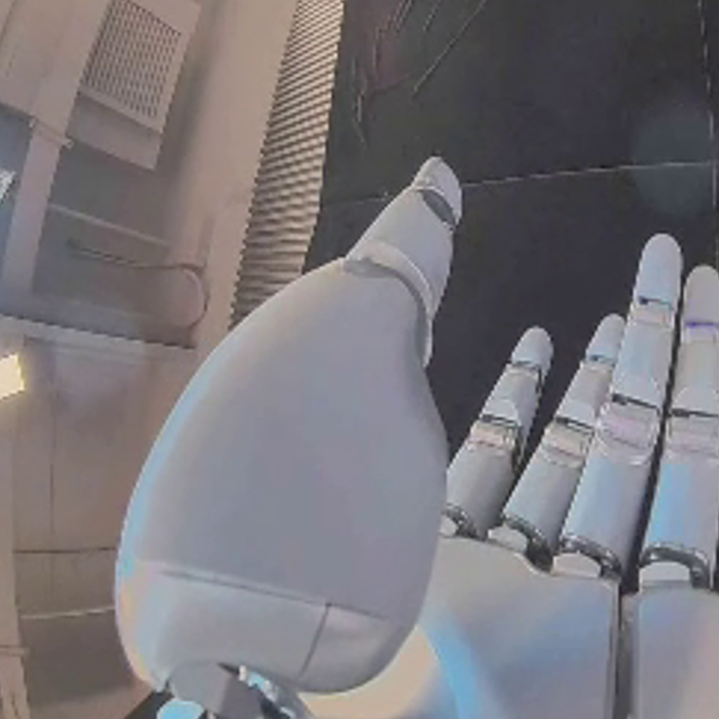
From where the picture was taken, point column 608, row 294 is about 58.9 centimetres away.
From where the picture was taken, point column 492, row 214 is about 76.4 centimetres away.
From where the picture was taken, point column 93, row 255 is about 155.5 centimetres away.
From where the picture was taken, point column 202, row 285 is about 187.9 centimetres away.
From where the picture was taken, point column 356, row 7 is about 115.1 centimetres away.
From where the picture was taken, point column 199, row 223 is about 187.8 centimetres away.
